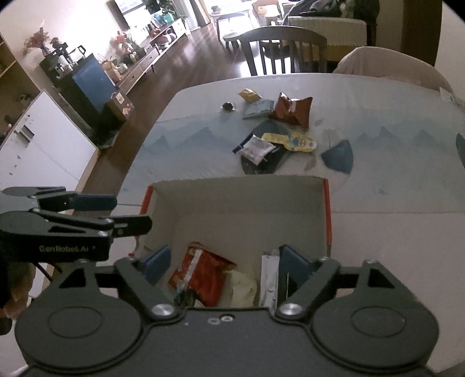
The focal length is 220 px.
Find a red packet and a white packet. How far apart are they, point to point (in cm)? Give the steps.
Red packet: at (203, 274), depth ≈ 32.1 cm
White packet: at (269, 278), depth ≈ 30.4 cm
Gap in the image plane ≈ 9.9 cm
Depth gap = 32.1 - 30.4 = 1.7 cm
Total distance = √(gap in the image plane² + depth gap²) = √(9.9² + 1.7²) = 10.0 cm
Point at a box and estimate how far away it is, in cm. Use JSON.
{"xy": [327, 208], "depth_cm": 24.7}
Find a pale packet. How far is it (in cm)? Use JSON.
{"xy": [243, 285], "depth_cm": 31.6}
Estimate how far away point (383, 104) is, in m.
0.43
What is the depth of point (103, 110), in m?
1.89
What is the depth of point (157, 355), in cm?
3.9
